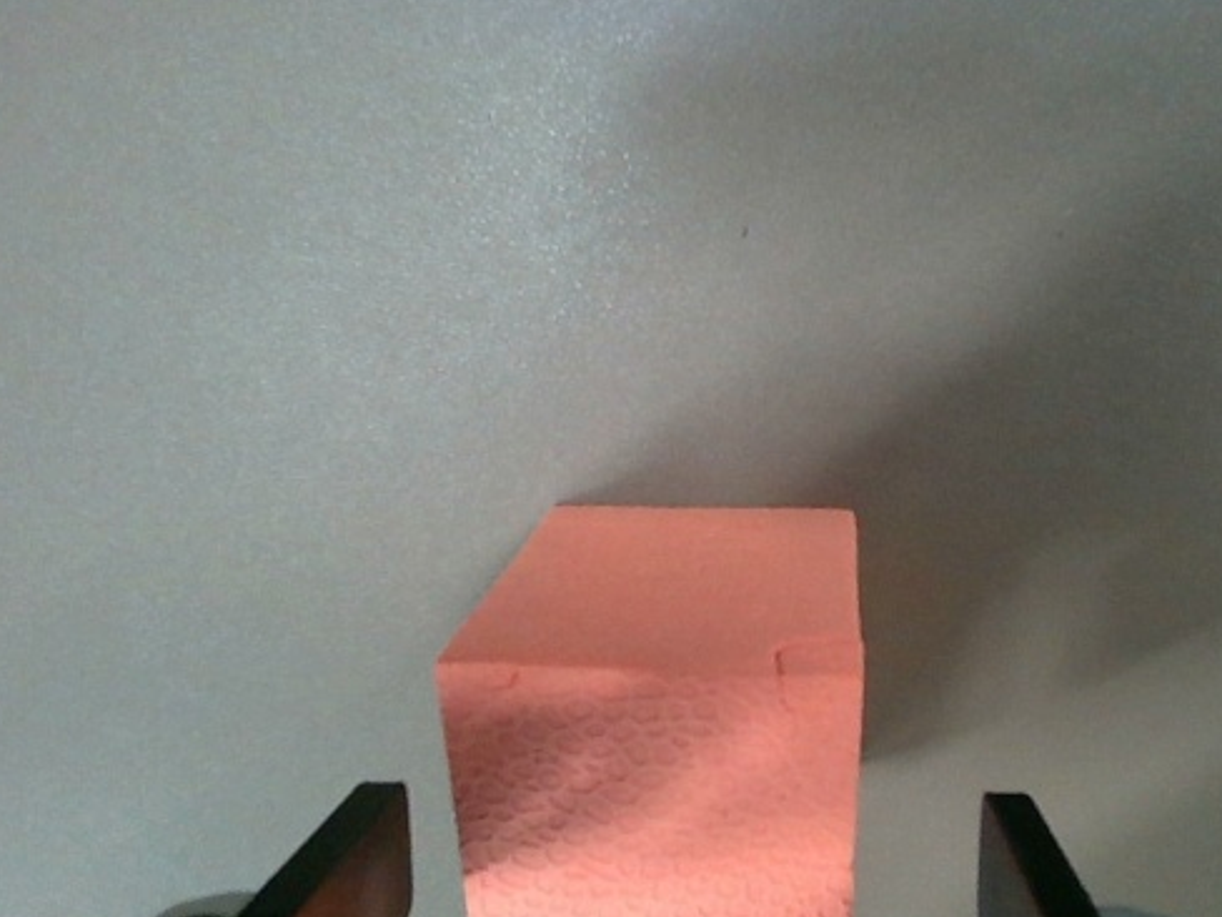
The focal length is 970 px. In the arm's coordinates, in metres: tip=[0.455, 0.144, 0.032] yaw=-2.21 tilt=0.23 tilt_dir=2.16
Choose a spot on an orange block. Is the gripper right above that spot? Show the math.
Orange block: pixel (652, 682)
Going straight down, the gripper lands at: (695, 841)
Offset right in the image ~ -0.002 m
Offset up in the image ~ 0.041 m
Image right, in the arm's axes = (cos(yaw), sin(yaw)) = (cos(-2.21), sin(-2.21)) = (-0.597, -0.803)
Image up, in the arm's axes = (-sin(yaw), cos(yaw)) = (0.803, -0.597)
Move = offset right * image right + offset up * image up = -0.002 * (-0.597, -0.803) + 0.041 * (0.803, -0.597) = (0.034, -0.023) m
Goal = tip + move = (0.455, 0.144) + (0.034, -0.023) = (0.489, 0.121) m
Length of the move = sqrt(0.034**2 + (-0.023)**2) = 0.041 m
Lined up (within 0.02 m)? 0.041 >= 0.02, so no
